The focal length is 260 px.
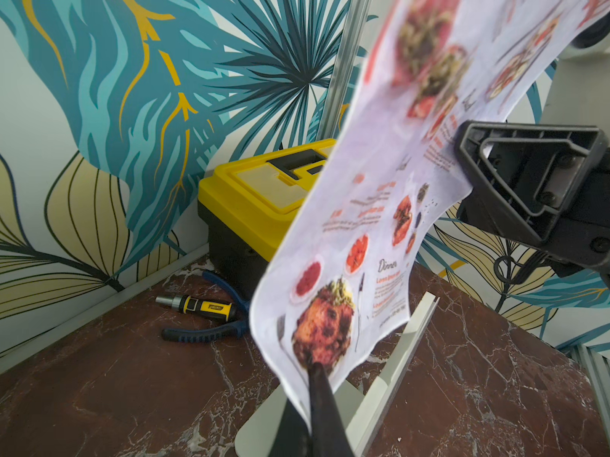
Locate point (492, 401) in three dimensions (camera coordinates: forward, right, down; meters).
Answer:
(0.411, 0.305, 0.263)

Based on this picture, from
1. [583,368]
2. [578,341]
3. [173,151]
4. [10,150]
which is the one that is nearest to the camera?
[10,150]

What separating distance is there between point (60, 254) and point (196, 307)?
172 millimetres

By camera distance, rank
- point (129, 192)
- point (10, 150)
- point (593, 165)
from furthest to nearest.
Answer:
point (129, 192), point (10, 150), point (593, 165)

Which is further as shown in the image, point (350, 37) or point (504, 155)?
point (350, 37)

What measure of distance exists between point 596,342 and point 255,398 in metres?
0.73

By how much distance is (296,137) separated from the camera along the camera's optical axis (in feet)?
2.07

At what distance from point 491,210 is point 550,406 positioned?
510 mm

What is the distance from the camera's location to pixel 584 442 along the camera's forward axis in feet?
1.30

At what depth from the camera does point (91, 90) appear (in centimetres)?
27.0

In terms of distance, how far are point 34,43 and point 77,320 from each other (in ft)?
1.03

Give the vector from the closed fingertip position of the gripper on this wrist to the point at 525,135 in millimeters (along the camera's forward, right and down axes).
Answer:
(45, 121, -99)

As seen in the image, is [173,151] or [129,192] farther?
[173,151]

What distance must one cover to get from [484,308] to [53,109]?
77.5 cm

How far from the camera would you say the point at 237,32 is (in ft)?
1.22

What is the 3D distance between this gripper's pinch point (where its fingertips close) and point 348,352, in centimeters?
3.1

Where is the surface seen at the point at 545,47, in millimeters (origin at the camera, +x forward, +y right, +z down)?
(114, 110, -77)

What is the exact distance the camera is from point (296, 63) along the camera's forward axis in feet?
1.65

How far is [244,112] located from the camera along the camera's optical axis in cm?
45.6

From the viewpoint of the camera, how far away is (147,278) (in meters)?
0.44

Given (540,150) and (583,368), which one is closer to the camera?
(540,150)

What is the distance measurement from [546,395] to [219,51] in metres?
0.75

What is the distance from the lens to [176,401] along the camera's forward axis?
0.31m

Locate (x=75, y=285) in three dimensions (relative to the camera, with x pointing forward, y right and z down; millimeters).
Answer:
(352, -311, 72)

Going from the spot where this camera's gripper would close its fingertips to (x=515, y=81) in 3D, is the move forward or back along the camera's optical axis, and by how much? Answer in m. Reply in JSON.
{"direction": "forward", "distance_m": 0.025}

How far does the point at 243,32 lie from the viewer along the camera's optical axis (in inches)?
14.99

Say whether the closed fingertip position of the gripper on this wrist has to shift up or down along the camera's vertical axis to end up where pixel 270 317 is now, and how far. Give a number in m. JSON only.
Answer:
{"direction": "up", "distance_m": 0.026}
